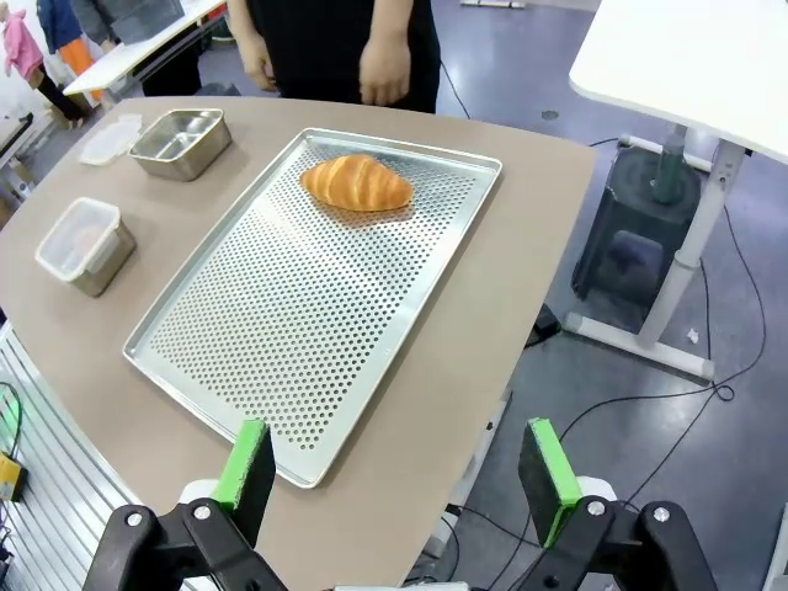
Question: How wide do my fingers need to spread to hold the bread at pixel (357, 182)?
A) 0.4 in
B) 0.7 in
C) 2.7 in
D) 1.4 in
Answer: C) 2.7 in

Question: distance from the tray at pixel (297, 331) to the bread at pixel (357, 182)?
A) 2.0 in
B) 3.7 in
C) 6.9 in
D) 12.9 in
Answer: C) 6.9 in

